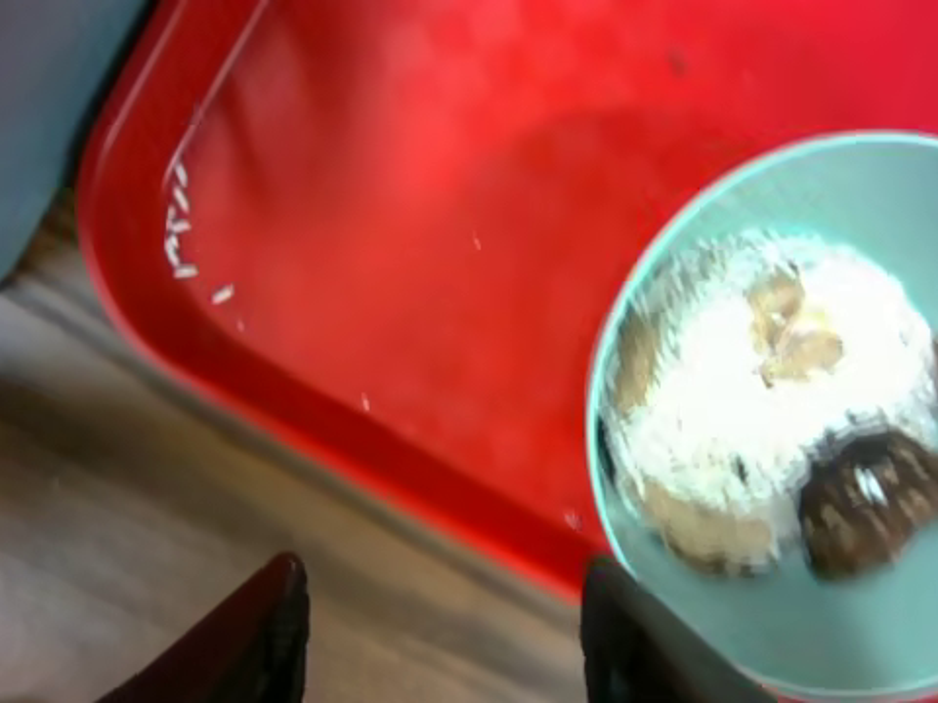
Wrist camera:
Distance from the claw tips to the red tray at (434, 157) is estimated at 4.7 in.
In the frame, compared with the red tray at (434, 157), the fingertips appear lower.
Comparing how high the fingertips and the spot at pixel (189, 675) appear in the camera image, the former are higher.
